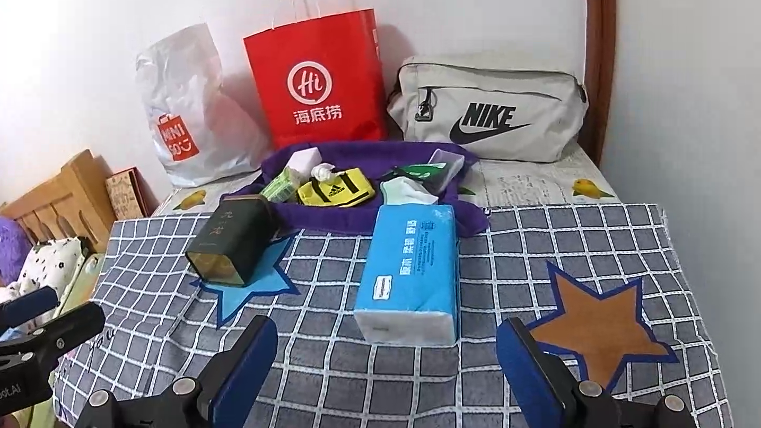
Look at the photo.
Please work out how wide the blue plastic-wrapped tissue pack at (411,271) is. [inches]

About 3.5 inches.

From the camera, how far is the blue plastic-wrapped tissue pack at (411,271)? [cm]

About 30.0 centimetres.

